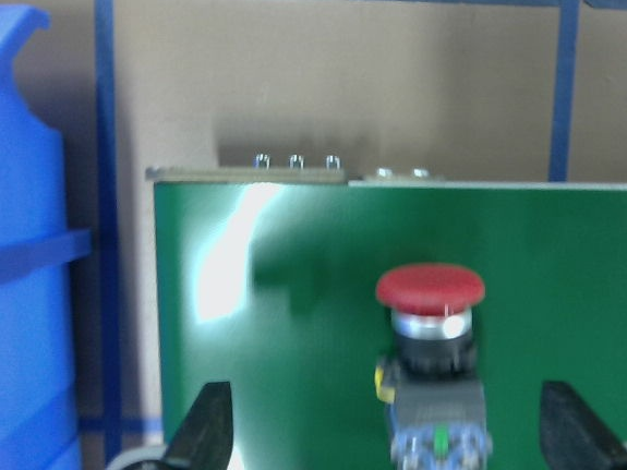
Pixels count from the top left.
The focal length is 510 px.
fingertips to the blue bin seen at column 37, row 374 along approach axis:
0.078 m
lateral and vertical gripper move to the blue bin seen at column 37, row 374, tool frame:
Left by 0.164 m, down by 0.031 m
